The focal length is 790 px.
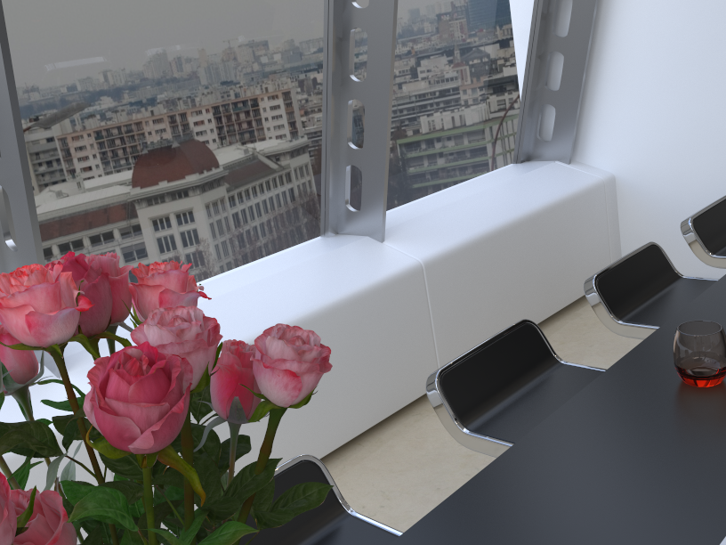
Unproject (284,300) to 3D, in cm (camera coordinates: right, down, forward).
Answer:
(-30, 11, 305)

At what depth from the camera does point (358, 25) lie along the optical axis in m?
3.22

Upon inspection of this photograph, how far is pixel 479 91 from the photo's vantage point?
4206mm

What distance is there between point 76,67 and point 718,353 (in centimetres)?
209

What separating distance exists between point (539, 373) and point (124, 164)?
5.54 ft

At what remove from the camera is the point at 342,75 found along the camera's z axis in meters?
3.38

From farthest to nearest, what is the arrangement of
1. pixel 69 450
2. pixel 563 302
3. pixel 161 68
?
1. pixel 563 302
2. pixel 161 68
3. pixel 69 450

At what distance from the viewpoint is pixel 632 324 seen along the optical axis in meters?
2.09

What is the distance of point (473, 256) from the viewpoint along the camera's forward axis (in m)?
3.64

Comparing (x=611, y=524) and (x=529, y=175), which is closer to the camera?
(x=611, y=524)

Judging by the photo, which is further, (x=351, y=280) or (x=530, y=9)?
(x=530, y=9)

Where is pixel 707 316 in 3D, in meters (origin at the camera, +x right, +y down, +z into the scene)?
(0.76, 0.10, 1.77)

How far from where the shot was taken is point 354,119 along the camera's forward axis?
141 inches

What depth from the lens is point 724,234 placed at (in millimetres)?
2618

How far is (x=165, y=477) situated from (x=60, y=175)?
2286 mm

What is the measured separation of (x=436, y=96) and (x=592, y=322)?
141 centimetres

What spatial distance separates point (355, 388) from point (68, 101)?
1.52 metres

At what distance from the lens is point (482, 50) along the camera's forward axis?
4.10m

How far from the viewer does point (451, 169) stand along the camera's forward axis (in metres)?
4.27

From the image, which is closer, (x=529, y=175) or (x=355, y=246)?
(x=355, y=246)

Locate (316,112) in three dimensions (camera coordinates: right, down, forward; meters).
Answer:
(-0.20, -0.69, 3.39)

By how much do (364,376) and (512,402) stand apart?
4.86ft

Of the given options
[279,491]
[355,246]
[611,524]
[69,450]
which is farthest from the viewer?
[355,246]
